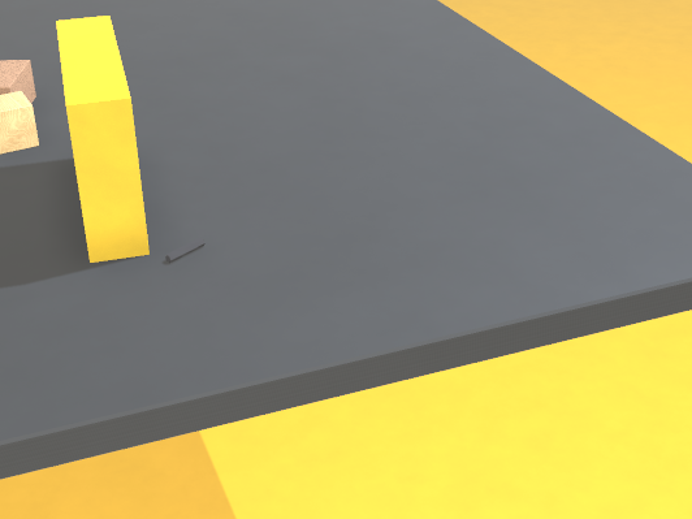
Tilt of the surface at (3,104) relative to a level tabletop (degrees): 2°
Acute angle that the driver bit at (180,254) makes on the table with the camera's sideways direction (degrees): 48°
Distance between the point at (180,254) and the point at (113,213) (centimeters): 6.0 centimetres
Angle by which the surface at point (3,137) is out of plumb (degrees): 0°
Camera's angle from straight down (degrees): 59°
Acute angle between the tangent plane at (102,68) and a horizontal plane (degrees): 0°
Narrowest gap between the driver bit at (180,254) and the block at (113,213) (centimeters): 1.8 centimetres
